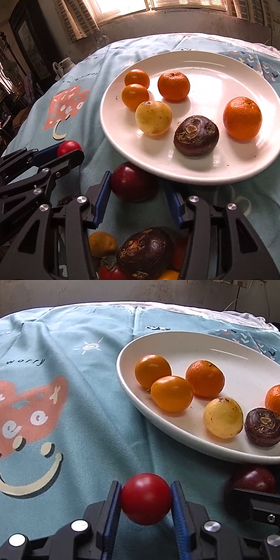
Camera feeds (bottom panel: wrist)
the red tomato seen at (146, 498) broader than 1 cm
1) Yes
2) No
1)
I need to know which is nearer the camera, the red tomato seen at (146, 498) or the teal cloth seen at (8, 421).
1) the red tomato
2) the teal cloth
1)
